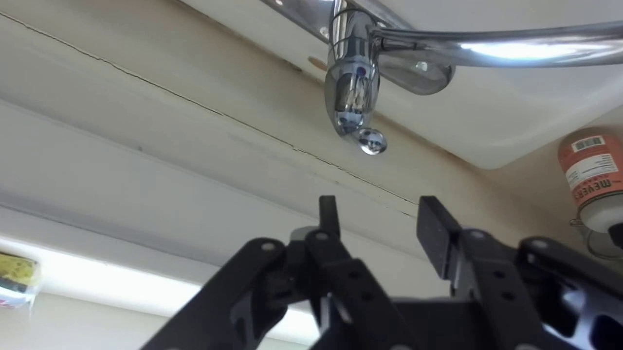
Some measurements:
Now find how far the point at <106, 208> is from the point at <548, 120>. (Unit: cm)
=> 48 centimeters
Now find how far the point at <137, 266> is from the point at <62, 192>. (Unit: cm)
=> 8 centimeters
Now find how far the point at <109, 155> is from the point at <524, 155>. (Unit: cm)
=> 50 centimeters
